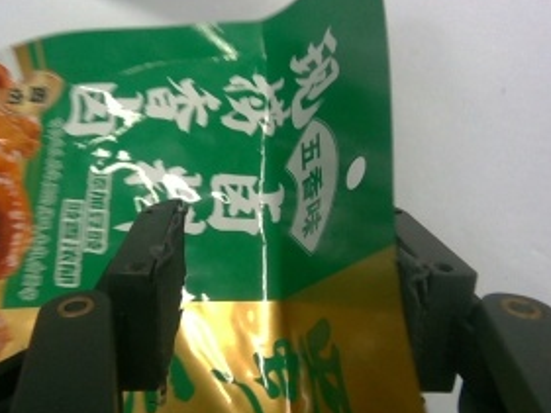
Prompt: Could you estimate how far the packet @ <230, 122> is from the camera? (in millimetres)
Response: Approximately 143mm.

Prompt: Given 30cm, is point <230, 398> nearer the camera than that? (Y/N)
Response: Y

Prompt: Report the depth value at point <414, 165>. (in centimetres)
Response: Maybe 15.1cm.

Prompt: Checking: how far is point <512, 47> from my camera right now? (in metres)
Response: Maybe 0.172m.

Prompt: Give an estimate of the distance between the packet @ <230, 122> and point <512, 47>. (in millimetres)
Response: approx 114mm

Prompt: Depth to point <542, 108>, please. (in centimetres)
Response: I'd estimate 16.1cm.

